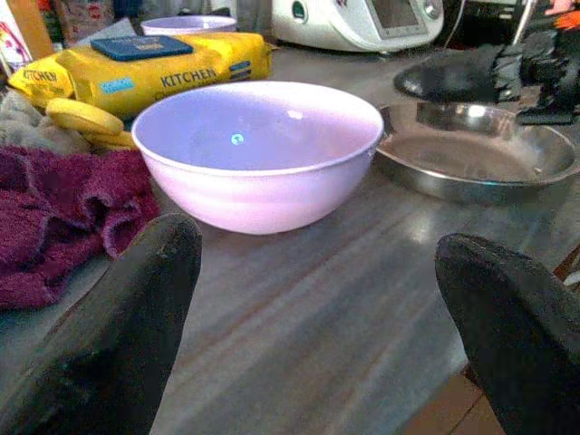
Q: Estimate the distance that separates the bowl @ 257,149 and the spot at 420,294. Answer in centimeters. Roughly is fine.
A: 15 cm
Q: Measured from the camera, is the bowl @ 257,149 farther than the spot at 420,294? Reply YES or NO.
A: YES
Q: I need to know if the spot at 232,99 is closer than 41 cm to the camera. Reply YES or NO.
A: YES
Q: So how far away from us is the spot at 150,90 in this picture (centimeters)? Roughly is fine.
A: 33 cm
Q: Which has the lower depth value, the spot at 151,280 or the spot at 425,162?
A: The spot at 151,280
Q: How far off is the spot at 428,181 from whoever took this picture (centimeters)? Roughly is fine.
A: 24 cm
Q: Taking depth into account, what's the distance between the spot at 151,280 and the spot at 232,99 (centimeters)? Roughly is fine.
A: 22 cm
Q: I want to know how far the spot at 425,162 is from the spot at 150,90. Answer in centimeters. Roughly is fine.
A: 25 cm
